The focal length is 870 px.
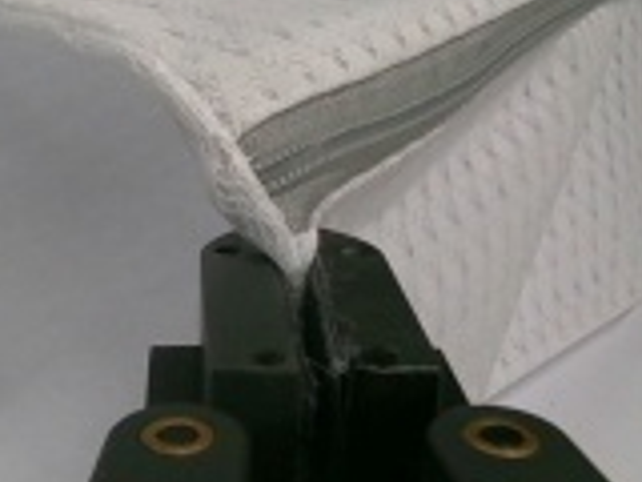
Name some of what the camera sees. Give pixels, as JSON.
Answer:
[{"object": "zipper", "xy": [431, 110]}]

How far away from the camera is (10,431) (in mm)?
139

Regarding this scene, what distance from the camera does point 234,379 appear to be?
8.1 centimetres

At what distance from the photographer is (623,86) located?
0.25m

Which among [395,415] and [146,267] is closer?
[395,415]

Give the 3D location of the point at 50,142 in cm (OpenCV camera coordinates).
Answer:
(-5.3, -1.9, 16.7)

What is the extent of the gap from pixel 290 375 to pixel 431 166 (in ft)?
0.37

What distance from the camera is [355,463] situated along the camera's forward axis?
8.2cm

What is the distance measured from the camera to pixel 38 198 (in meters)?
0.16

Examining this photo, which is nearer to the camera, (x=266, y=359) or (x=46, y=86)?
(x=266, y=359)

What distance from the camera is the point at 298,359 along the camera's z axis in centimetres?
8.7

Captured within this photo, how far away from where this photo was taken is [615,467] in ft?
0.66

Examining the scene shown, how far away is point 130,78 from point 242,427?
0.12m

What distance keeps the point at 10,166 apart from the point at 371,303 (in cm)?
9.4

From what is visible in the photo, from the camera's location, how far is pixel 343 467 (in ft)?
0.27

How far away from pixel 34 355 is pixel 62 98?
0.181ft

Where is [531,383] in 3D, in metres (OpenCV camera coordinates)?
(0.046, 0.032, 0.200)
